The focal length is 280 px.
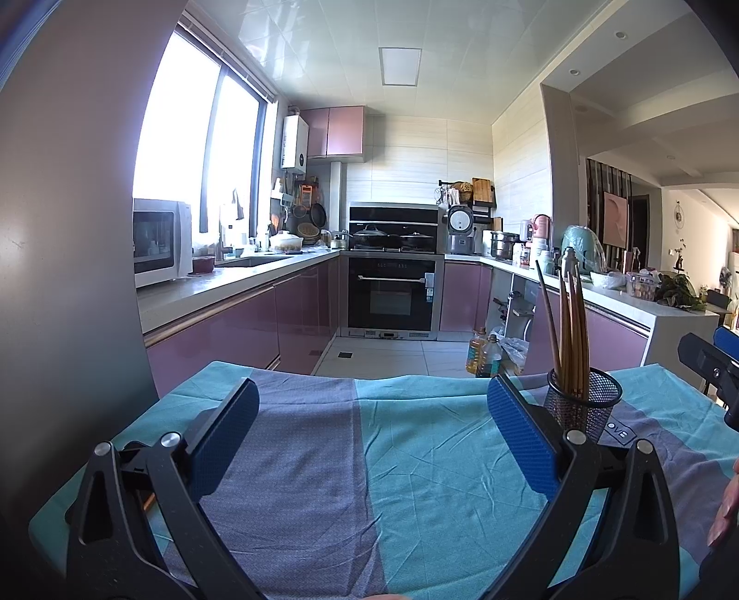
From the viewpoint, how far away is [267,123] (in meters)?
2.002

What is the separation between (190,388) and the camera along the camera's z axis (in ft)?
1.172

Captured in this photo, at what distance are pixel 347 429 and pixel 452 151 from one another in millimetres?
2999

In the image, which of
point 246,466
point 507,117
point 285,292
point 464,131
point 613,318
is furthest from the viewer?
point 464,131

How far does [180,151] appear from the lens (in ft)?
3.790

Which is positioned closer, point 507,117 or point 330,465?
point 330,465

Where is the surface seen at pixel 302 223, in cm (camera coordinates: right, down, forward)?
(-68.0, -73.1, 268.7)

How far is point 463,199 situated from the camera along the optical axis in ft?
8.750

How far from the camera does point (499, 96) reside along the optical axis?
71.94 inches

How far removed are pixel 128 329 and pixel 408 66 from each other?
2.300m

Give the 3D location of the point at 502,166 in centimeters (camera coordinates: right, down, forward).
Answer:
(129.8, -129.9, 238.4)

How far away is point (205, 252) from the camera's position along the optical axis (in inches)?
50.37

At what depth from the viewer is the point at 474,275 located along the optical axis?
93.41 inches

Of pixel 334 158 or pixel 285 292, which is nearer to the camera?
pixel 285 292

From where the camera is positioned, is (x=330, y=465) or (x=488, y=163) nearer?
(x=330, y=465)

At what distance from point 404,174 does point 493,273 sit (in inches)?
54.43

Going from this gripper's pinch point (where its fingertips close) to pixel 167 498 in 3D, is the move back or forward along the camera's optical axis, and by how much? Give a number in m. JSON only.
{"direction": "back", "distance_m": 0.092}

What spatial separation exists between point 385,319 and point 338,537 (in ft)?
7.790

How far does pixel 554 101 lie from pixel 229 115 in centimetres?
236.0

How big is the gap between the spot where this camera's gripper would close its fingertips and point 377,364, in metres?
1.990

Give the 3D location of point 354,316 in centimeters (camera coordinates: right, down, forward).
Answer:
(-15.0, 17.0, 253.9)

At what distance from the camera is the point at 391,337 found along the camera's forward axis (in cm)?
256.6

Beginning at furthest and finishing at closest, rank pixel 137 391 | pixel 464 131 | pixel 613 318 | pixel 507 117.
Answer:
pixel 464 131 > pixel 507 117 > pixel 613 318 > pixel 137 391

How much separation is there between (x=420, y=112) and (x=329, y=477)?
307.4cm

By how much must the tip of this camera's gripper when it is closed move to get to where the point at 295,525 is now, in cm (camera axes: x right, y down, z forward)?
(-6.3, 15.4, 4.2)

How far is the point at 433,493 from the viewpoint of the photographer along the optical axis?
0.711 feet

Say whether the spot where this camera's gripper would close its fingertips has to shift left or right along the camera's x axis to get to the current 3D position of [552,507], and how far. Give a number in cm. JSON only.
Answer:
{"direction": "right", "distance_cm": 3.9}
